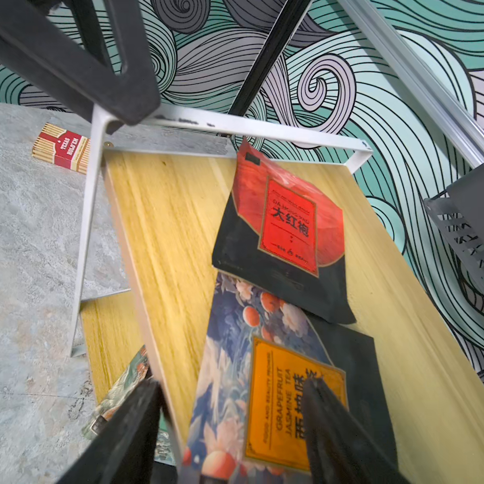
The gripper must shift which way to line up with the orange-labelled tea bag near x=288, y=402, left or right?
Right

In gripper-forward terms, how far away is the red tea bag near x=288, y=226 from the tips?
7.5 centimeters

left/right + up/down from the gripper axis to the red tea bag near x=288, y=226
3.3 centimeters right, 2.6 centimeters up

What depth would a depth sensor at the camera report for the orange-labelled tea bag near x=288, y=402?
10.1 centimeters

